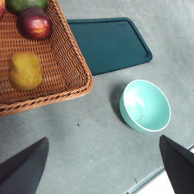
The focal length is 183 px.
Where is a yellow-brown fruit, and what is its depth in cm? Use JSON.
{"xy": [25, 71], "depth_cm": 30.6}
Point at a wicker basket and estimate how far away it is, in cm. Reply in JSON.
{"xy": [74, 56], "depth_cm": 36.7}
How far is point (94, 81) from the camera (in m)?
0.429
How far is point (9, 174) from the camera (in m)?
0.080
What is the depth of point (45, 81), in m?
0.367
